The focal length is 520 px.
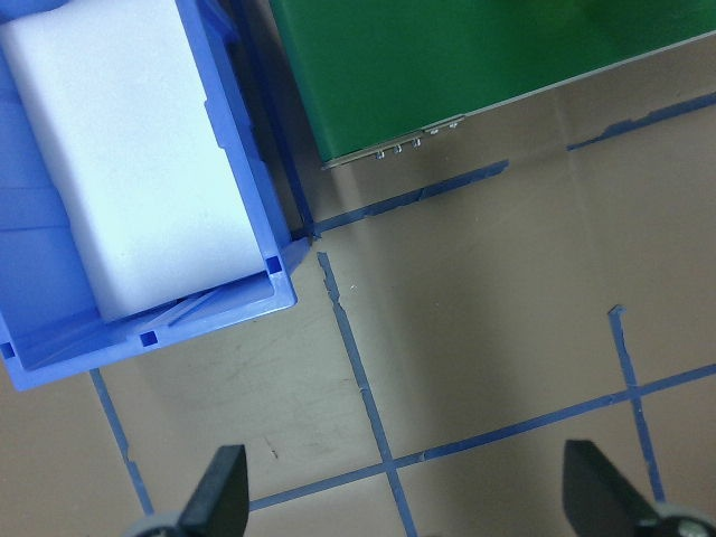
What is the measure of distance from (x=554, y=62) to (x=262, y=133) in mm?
242

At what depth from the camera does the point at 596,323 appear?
0.47m

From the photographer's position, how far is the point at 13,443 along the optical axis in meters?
0.51

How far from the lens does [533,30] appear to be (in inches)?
14.76

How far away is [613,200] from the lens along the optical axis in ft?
1.49

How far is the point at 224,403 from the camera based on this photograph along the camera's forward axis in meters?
0.49

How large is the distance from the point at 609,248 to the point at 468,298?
0.432 feet

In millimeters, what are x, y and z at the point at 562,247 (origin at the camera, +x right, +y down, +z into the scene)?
(178, -19, 463)

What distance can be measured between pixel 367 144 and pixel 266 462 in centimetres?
31.9

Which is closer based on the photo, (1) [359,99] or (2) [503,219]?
(1) [359,99]

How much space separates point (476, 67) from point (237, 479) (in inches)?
13.43

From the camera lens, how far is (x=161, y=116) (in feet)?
1.40

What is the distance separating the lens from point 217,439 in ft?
1.65

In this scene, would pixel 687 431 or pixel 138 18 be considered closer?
pixel 138 18

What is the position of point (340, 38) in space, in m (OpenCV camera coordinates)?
(-0.016, -0.169, 0.379)

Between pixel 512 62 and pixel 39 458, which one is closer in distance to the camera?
pixel 512 62

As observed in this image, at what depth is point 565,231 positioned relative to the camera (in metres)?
0.46

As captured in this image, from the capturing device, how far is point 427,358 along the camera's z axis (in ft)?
1.58

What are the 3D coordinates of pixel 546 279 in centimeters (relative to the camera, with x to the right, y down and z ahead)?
(16.6, 0.9, 46.8)

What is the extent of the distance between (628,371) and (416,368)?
19.6cm

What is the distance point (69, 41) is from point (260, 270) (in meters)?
0.24
